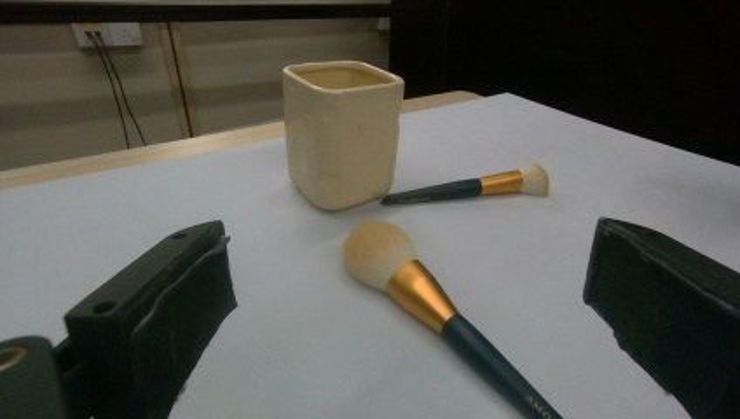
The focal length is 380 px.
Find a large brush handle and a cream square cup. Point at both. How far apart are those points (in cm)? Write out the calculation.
Large brush handle: pixel (468, 343), depth ≈ 20.8 cm
Cream square cup: pixel (342, 96), depth ≈ 27.2 cm
Offset in the image plane ≈ 17.1 cm
Depth offset = 27.2 − 20.8 = 6.4 cm
Total distance = √(offset in the image plane² + depth offset²) = √(17.1² + 6.4²) = 18.3 cm
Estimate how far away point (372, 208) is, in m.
0.34
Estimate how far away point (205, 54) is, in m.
1.36
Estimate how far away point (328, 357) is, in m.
0.21
